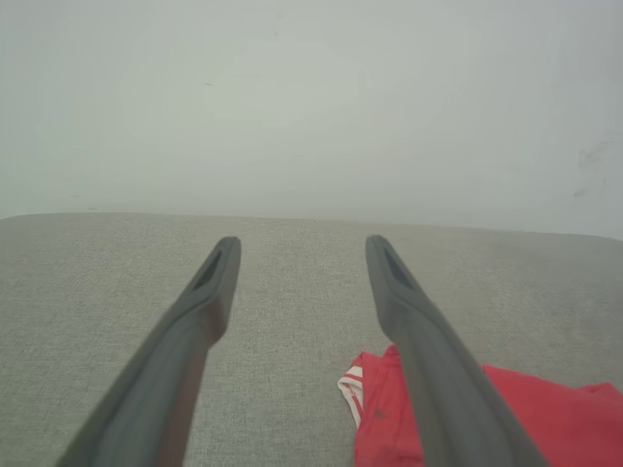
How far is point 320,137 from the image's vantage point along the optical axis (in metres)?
0.611

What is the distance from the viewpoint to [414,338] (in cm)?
6.9

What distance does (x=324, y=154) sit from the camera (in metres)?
0.629

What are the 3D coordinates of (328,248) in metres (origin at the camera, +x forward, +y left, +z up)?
(0.411, -0.021, -0.018)

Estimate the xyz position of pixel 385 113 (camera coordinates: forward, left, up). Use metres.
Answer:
(0.599, -0.142, 0.230)

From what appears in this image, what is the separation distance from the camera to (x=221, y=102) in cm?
56.5

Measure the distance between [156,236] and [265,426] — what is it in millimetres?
284

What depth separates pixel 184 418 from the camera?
0.215 feet

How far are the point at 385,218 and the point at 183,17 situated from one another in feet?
1.750

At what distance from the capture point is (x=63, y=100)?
1.793 ft

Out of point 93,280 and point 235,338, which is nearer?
point 235,338

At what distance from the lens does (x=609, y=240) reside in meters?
0.528

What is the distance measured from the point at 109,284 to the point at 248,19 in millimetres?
455

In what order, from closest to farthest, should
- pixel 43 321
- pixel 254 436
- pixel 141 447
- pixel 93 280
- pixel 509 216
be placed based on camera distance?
1. pixel 141 447
2. pixel 254 436
3. pixel 43 321
4. pixel 93 280
5. pixel 509 216

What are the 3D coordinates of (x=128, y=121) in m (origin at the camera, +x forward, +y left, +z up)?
(0.573, 0.335, 0.206)

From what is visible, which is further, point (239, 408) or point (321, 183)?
point (321, 183)

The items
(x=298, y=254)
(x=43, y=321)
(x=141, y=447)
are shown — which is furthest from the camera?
(x=298, y=254)

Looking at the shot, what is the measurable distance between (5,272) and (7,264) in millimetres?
14

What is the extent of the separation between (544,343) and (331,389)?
214 millimetres

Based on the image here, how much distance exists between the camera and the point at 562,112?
629 mm

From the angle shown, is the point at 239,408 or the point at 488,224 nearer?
the point at 239,408

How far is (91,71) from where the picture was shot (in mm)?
526

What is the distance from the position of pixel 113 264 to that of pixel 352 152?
1.502 ft
